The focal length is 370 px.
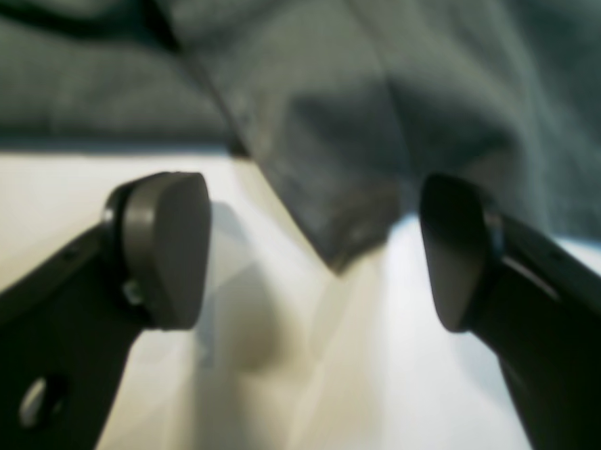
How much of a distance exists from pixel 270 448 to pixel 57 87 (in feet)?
0.435

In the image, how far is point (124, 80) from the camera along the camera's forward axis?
0.115 metres

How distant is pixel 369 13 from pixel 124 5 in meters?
0.075

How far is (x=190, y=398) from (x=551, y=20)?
0.178m

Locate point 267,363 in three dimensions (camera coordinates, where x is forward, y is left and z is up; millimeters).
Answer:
(126, 11, -47)

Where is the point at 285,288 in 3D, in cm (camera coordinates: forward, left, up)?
(12.7, 0.5, -2.2)

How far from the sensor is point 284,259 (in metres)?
0.127

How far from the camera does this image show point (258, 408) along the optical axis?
12.5 cm

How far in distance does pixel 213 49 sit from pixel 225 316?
0.084 metres

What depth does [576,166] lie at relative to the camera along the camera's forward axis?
128mm

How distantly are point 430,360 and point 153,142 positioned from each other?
12.4cm

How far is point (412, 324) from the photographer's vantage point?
0.137 m

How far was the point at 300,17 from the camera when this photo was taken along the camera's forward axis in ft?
0.368

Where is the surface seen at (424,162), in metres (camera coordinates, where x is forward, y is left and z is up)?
(0.116, -0.039, 0.020)

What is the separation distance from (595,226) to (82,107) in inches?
6.91

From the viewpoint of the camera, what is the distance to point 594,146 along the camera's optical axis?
129 mm

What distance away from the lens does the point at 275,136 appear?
104mm

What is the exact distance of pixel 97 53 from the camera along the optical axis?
11.4 centimetres
